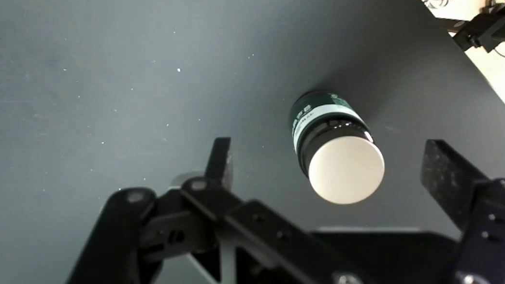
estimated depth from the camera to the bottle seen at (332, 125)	27.5 centimetres
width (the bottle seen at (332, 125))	6.2 centimetres
